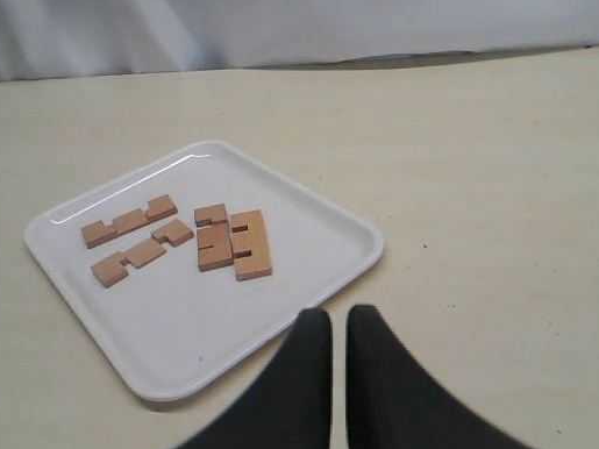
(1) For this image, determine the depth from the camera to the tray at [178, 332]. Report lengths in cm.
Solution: approx. 38.1 centimeters
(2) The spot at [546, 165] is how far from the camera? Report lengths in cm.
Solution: approx. 46.9 centimeters
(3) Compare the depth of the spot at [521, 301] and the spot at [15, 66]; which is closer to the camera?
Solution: the spot at [521, 301]
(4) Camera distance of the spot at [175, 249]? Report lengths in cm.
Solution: approx. 45.0 centimeters
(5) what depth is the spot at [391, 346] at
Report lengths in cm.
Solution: approx. 9.6 centimeters
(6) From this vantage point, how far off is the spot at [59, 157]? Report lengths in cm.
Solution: approx. 61.0 centimeters
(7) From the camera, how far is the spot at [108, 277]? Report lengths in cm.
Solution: approx. 43.0 centimeters
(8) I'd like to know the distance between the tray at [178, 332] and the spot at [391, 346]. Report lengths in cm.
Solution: approx. 30.4 centimeters
